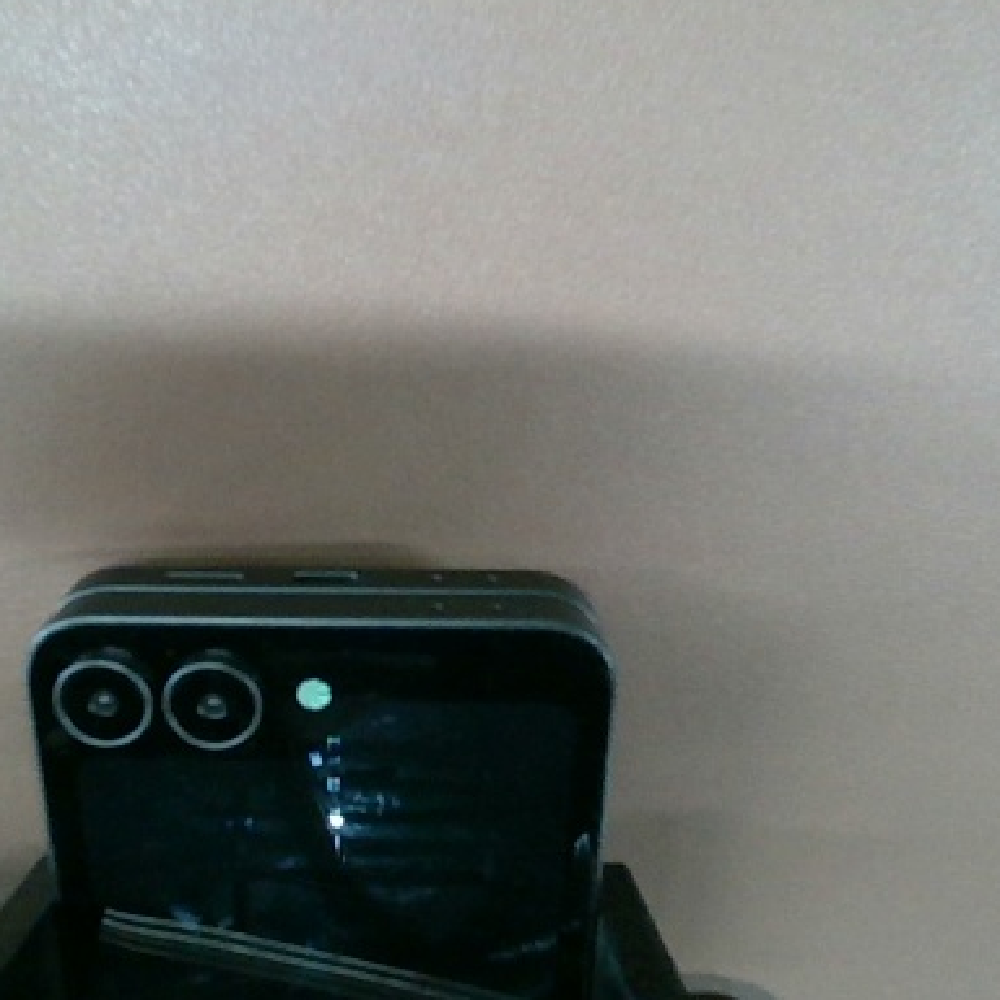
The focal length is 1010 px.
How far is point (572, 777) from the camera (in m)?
0.129
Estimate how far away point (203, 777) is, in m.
0.128
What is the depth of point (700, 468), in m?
0.147
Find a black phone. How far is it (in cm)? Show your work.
Position in the image: (323, 777)
Opposite edges: (50, 839), (598, 847)
Size in the image = √((598 - 50)² + (847 - 839)²) = 548 px
Actual size ≈ 7.2 cm
Distance = focal length × actual size / size in the image = 1010 × 7.2 / 548 = 13.3 cm
